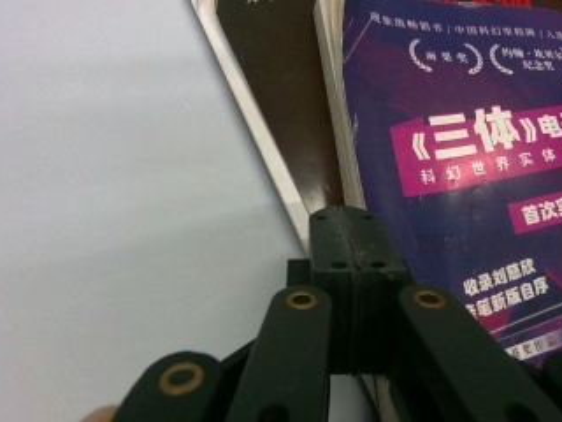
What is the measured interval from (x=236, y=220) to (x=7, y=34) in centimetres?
9.5

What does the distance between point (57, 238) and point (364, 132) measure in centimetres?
9.1

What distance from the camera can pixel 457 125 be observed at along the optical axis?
0.418 ft

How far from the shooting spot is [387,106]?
0.394 ft

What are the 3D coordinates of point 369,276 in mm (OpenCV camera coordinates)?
(17, 12, 70)

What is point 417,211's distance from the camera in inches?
3.82

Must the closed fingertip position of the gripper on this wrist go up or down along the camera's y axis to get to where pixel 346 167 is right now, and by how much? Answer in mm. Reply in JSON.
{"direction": "up", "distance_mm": 20}

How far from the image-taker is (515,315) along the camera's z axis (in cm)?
9.4

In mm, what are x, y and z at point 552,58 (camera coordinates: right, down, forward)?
(108, -60, 142)

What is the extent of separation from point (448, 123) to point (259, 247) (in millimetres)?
77

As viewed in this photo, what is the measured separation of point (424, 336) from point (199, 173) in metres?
0.088

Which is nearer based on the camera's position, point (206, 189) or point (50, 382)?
point (50, 382)

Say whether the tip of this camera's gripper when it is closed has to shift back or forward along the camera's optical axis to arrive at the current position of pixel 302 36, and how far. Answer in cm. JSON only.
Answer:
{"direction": "forward", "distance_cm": 3.1}

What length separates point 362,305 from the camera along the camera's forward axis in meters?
0.072

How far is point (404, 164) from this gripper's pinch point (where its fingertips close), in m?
0.029

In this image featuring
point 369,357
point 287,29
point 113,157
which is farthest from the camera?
point 287,29

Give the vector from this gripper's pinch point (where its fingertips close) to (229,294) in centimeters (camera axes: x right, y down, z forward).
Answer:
(-3.4, 1.7, 0.1)

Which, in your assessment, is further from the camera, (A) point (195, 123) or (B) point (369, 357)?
(A) point (195, 123)

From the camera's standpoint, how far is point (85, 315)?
0.106 metres

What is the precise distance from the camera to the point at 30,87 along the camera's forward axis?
124 millimetres

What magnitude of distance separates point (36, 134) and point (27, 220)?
0.027 meters

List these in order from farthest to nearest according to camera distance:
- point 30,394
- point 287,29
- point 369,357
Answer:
point 287,29, point 30,394, point 369,357

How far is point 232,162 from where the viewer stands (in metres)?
0.127

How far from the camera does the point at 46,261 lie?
0.356 feet

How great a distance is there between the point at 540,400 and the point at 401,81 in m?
0.109

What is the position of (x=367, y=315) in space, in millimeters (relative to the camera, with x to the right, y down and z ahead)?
(17, 20, 72)

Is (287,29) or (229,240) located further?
(287,29)
